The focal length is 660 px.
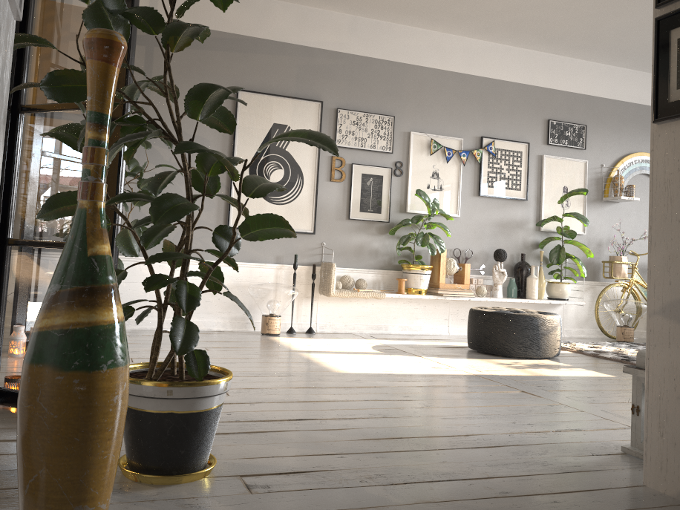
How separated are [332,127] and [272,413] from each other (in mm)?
3733

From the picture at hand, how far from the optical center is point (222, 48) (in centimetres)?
568

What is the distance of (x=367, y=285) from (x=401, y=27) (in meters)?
2.53

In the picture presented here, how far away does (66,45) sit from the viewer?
2.59 meters

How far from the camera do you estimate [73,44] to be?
2577mm

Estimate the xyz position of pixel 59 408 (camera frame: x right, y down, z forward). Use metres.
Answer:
(-0.54, 0.29, 1.27)

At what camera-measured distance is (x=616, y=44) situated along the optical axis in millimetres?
6549

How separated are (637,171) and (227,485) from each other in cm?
670

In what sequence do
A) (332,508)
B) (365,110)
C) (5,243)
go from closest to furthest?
(332,508)
(5,243)
(365,110)

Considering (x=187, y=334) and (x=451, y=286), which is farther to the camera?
(x=451, y=286)

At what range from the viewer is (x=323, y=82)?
6026 millimetres

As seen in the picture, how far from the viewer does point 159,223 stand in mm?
1786

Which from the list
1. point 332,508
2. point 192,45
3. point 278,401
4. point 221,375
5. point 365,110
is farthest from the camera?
point 365,110

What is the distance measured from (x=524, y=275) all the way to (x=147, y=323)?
12.0ft

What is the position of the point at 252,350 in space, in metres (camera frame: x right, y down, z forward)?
(-0.61, 0.67, 4.63)

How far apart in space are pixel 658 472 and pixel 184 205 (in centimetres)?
169

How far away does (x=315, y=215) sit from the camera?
235 inches

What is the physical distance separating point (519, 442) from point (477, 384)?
1.23 metres

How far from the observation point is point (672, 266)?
2.11 m

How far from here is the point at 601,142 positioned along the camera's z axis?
23.6 feet

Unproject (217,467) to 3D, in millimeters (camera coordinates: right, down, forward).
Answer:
(-383, 659, 2088)

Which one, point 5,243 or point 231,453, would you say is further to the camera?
point 5,243

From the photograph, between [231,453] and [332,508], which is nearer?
[332,508]
